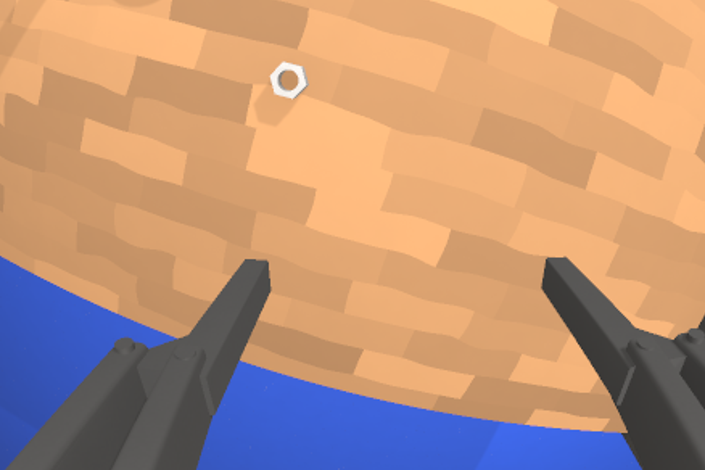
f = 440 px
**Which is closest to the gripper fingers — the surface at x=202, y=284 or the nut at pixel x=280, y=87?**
The nut at pixel x=280, y=87

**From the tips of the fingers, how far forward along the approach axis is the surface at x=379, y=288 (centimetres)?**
31.1 cm

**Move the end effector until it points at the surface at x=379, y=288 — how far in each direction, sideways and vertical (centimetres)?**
Left 0.4 cm; down 17.6 cm

